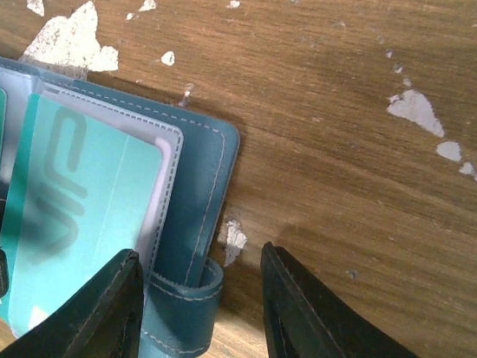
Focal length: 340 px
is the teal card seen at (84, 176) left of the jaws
yes

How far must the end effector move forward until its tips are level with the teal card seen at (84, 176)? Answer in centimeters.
1.8

